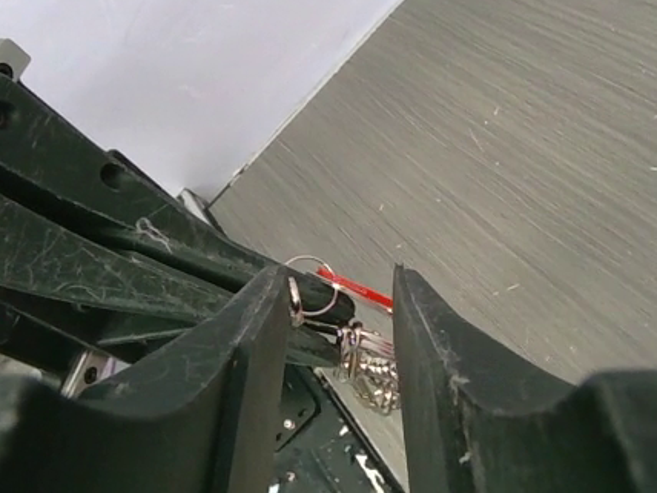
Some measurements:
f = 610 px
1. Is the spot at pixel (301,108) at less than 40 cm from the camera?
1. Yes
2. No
2.
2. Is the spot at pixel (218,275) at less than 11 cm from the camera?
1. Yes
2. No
2.
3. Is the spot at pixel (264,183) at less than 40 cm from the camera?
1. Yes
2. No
2.
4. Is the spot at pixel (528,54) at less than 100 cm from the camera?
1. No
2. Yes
2.
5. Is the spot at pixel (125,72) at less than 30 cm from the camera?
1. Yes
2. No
2.
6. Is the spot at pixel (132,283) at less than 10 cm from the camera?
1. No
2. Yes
1.
